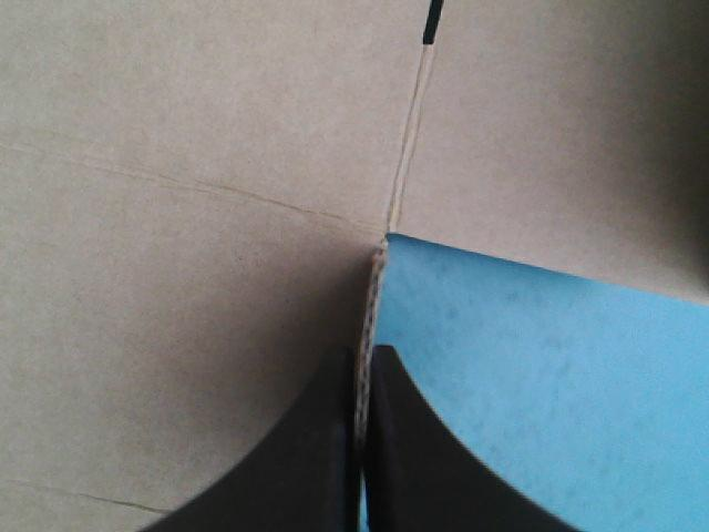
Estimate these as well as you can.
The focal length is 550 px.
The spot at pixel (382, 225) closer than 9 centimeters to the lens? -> no
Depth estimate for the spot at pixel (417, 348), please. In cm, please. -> 19.2
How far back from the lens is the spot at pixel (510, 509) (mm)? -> 64
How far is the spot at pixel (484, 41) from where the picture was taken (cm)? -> 19.3
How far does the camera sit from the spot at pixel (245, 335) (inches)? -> 7.3
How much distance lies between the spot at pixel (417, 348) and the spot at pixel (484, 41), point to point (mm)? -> 110
